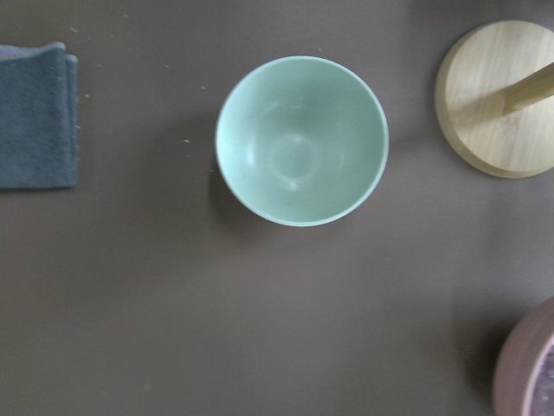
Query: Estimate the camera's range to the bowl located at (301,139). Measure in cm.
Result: 36.0 cm
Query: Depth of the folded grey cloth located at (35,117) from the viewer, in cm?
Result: 34.5 cm
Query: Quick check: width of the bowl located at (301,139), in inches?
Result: 5.3 in
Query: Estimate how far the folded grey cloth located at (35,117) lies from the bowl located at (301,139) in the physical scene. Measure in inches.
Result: 9.1 in
